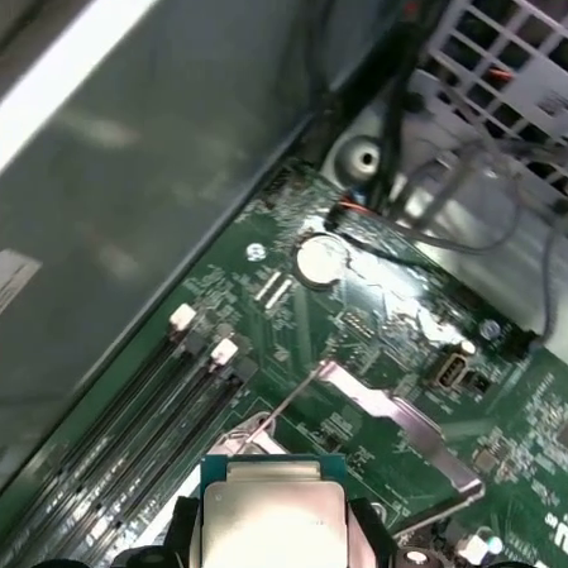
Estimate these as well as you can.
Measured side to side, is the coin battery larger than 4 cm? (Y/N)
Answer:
N
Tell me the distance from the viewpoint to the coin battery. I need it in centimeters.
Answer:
20.3 cm
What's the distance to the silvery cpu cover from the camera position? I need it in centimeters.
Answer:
19.9 cm
